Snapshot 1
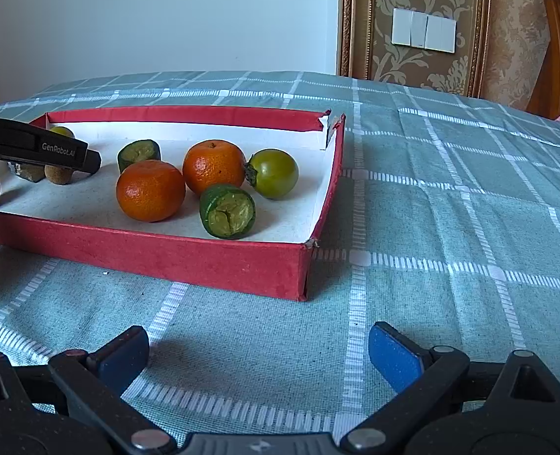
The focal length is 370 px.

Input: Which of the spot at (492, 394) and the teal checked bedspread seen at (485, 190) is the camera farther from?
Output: the teal checked bedspread seen at (485, 190)
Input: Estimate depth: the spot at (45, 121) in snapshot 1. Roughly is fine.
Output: approx. 335 mm
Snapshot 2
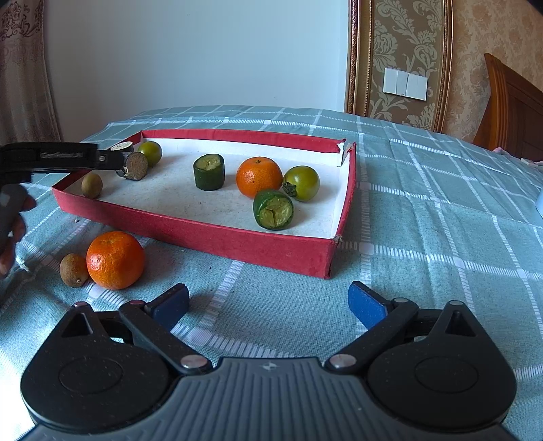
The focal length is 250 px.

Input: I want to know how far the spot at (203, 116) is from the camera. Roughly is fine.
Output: approx. 540 mm
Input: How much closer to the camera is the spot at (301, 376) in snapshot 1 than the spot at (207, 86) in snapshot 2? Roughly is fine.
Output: 629 mm
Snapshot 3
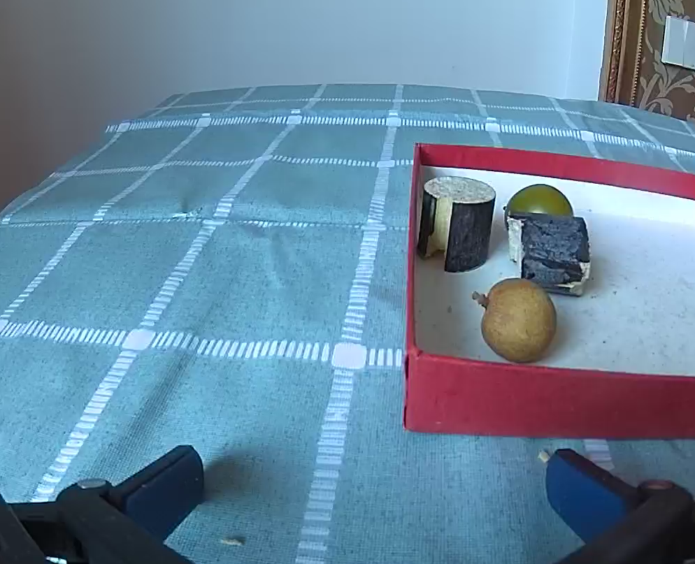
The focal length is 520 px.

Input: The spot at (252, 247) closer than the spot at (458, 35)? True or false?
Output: true
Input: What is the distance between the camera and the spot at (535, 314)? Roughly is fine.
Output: approx. 169 mm
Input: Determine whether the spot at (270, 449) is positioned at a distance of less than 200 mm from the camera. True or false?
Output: true
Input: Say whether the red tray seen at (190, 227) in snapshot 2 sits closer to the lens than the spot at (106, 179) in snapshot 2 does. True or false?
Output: true
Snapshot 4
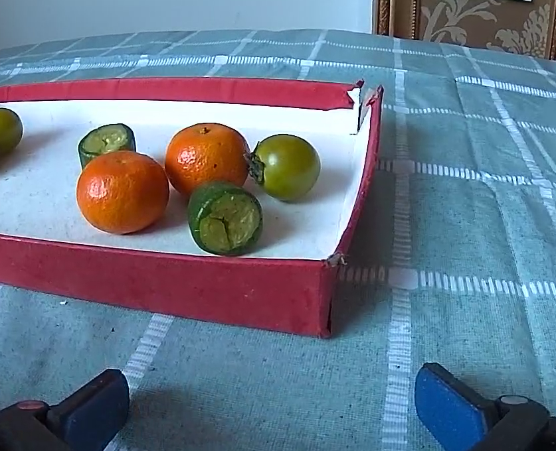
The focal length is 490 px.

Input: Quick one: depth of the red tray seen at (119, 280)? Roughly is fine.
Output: approx. 177 mm
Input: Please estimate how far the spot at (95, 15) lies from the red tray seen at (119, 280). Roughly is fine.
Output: approx. 803 mm
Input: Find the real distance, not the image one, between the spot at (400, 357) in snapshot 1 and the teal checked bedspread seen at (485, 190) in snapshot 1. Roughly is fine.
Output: approx. 230 mm
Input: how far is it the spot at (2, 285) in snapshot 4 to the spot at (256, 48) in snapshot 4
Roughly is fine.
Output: approx. 416 mm
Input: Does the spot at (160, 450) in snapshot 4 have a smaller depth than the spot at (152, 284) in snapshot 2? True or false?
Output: true
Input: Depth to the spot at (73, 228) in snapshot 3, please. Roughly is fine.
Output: approx. 292 mm
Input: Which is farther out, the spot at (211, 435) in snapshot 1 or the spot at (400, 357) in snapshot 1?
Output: the spot at (400, 357) in snapshot 1
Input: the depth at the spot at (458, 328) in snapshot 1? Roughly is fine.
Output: approx. 160 mm
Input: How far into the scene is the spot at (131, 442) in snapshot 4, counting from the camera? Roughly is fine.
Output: approx. 137 mm
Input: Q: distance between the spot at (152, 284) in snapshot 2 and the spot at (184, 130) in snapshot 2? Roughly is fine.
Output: approx. 249 mm
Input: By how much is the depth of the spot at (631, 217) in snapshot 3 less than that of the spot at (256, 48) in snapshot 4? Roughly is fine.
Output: 253 mm
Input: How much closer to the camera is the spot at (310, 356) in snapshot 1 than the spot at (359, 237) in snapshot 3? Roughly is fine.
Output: 121 mm
